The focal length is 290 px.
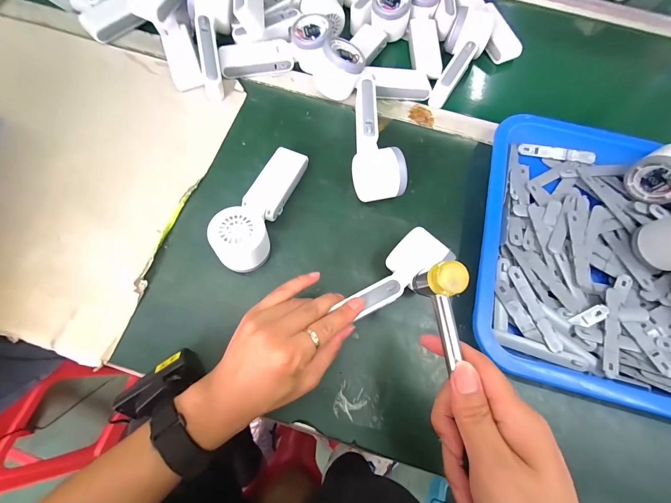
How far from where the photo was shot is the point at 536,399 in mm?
305

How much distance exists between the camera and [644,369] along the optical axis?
299mm

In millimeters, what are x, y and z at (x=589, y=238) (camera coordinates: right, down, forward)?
(305, -16, 349)

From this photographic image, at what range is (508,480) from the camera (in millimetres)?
163

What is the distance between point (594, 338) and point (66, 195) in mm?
637

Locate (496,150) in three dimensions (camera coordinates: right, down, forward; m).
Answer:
(0.201, -0.126, 0.364)

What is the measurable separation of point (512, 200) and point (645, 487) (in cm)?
31.6

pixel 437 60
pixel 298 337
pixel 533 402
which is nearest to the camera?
pixel 298 337

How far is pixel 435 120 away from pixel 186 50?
1.225 ft

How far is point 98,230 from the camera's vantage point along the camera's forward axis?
359 millimetres

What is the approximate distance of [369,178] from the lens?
0.35 m

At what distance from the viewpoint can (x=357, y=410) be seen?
0.970 feet

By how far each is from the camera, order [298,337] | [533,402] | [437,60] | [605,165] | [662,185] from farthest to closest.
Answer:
[437,60]
[605,165]
[662,185]
[533,402]
[298,337]

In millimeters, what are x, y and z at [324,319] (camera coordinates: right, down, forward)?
(-10, 62, 267)

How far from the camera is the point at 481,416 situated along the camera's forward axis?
0.607 ft

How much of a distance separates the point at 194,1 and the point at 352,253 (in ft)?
1.33

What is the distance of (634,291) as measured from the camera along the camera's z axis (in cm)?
32.8

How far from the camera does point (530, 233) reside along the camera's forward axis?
349mm

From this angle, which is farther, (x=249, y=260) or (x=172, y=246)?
(x=172, y=246)

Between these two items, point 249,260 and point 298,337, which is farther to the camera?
point 249,260

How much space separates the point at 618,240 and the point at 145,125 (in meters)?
0.64

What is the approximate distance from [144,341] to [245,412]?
152 millimetres

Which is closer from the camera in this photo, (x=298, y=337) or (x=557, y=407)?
(x=298, y=337)
